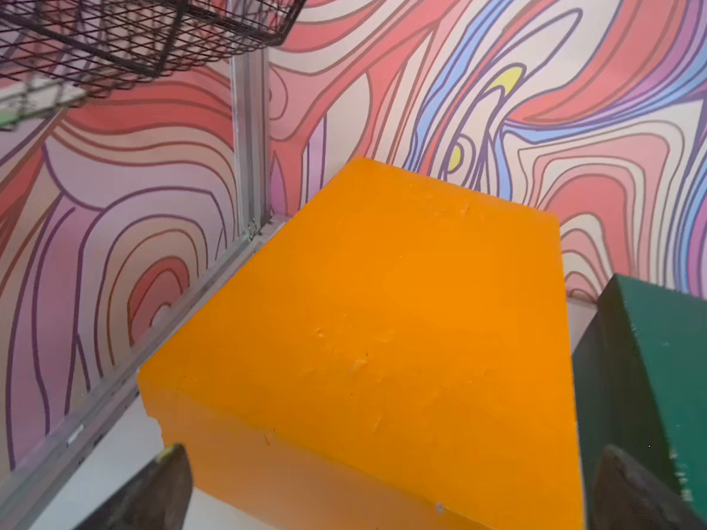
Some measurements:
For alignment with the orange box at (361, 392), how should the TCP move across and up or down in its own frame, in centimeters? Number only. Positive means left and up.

1.4, -9.5

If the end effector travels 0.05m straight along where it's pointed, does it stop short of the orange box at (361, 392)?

Yes.

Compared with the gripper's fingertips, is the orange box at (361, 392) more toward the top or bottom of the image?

Top.

